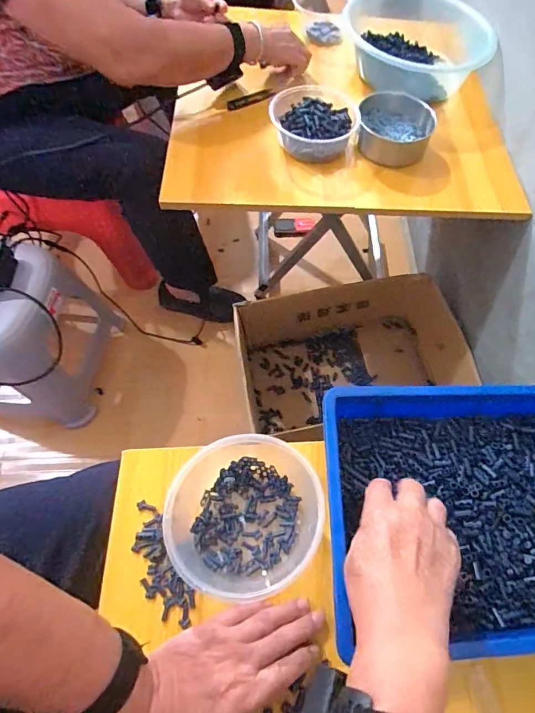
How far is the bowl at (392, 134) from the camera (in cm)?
73.3
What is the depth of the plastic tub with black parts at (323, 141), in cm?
72.1
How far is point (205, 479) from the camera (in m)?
0.388
